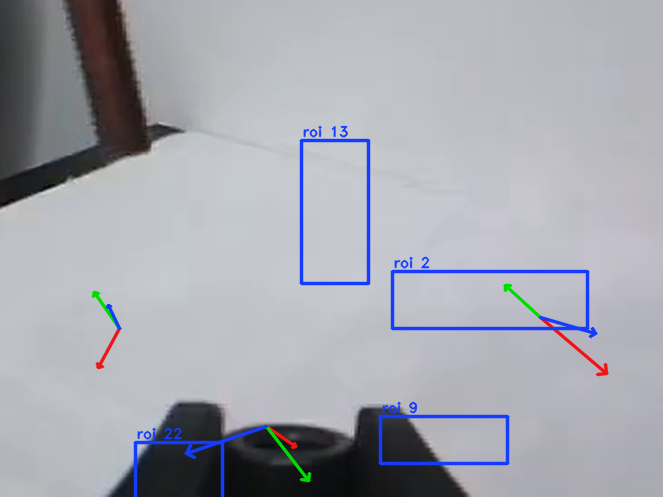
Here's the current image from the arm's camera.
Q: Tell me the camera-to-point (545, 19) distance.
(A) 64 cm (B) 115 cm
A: (A) 64 cm
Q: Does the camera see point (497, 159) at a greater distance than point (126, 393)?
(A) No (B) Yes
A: (B) Yes
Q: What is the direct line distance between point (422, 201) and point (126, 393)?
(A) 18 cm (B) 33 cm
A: (B) 33 cm
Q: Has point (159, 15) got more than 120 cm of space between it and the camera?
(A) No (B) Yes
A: (A) No
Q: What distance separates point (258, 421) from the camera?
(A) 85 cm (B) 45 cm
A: (B) 45 cm
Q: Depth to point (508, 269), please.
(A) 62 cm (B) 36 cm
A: (A) 62 cm
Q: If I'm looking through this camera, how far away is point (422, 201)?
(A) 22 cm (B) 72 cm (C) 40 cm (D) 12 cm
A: (B) 72 cm
